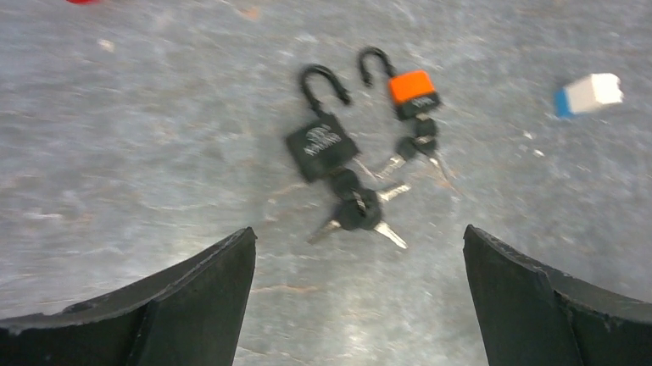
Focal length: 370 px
Horizontally in the camera view, the space between the black lock at pixel (x=320, y=145) and the eraser at pixel (x=593, y=92) lies on which side of the eraser at pixel (x=593, y=92), right or left? Return JSON. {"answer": "left"}
If you read the photo like a line of Hebrew text, does the eraser at pixel (x=593, y=92) come before or after the middle? Return JSON. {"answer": "before"}
